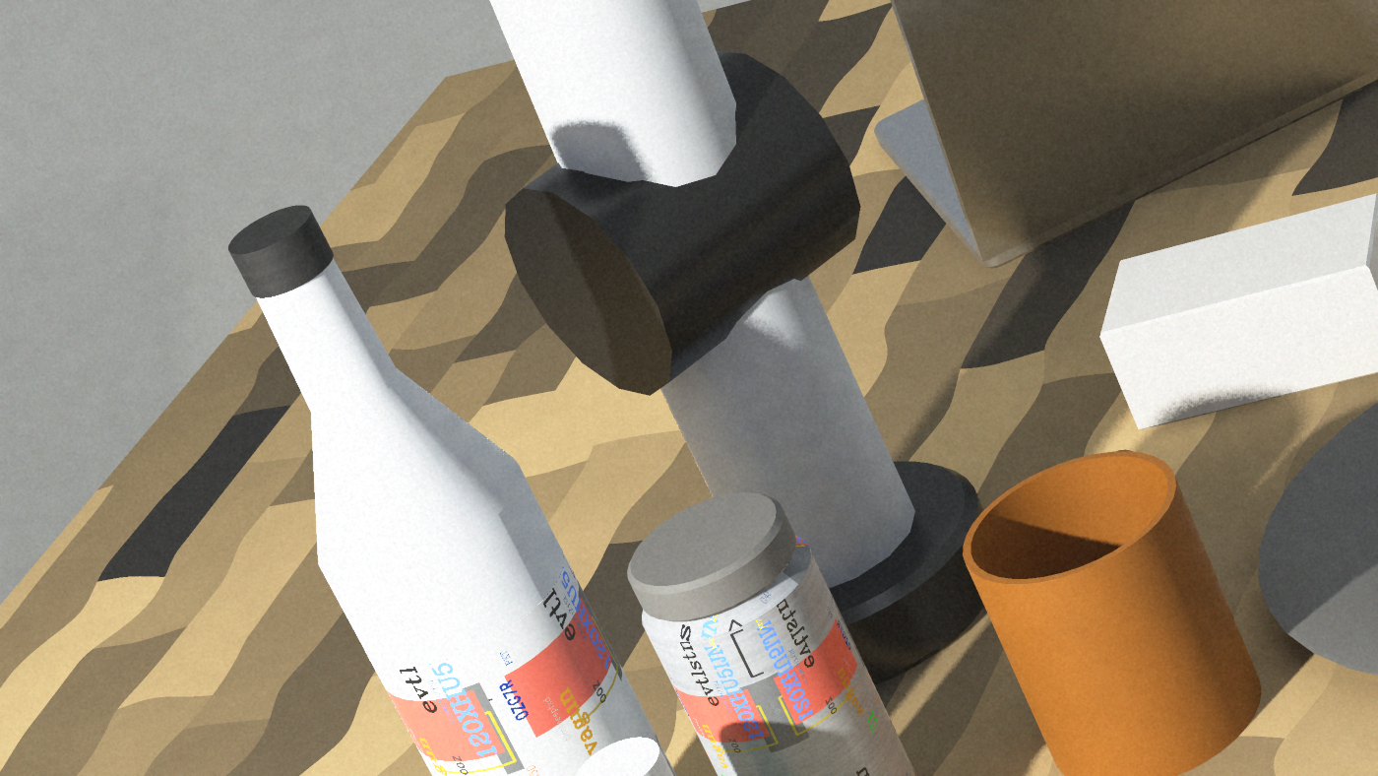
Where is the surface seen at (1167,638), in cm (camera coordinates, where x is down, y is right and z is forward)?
(8.5, 16.3, 119.6)

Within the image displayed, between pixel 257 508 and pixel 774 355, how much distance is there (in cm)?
49.4

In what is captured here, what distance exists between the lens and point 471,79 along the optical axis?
2.173 m

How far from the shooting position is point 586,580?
1526 millimetres

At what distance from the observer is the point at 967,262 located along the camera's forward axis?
1.646 metres

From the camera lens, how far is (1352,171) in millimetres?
1562

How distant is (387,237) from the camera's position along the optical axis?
1993mm

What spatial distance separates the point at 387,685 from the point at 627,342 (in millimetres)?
176

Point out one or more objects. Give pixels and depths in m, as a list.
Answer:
- bottle [435,542]: 1.161 m

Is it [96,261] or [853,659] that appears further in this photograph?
[96,261]

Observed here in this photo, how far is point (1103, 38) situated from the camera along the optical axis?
5.091 ft

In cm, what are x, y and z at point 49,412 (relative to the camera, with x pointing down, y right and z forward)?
(2.9, -75.7, 415.9)

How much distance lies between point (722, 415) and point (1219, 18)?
374 millimetres

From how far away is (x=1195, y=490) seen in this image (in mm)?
1378

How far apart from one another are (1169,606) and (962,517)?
0.180 m

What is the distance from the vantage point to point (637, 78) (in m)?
1.258

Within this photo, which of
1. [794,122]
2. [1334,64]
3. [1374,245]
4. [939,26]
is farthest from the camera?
[1334,64]

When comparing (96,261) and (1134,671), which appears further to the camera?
(96,261)
